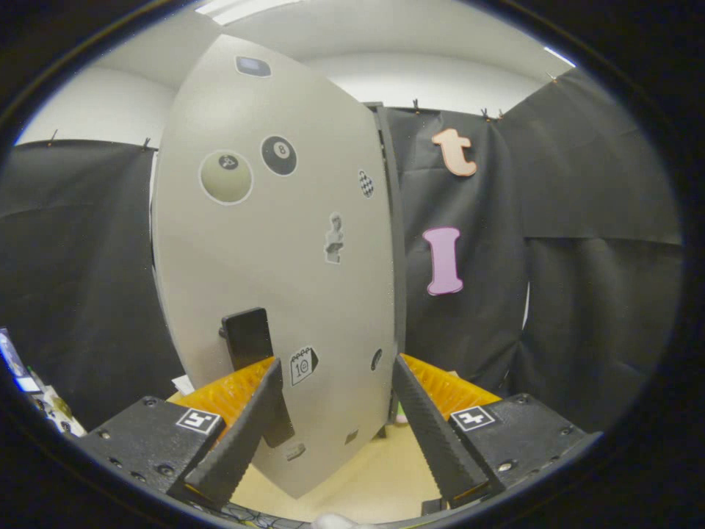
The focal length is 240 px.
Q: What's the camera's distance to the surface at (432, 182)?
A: It's 0.87 m away.
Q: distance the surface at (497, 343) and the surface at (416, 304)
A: 0.48 m
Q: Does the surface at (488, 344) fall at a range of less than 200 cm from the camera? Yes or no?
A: Yes.
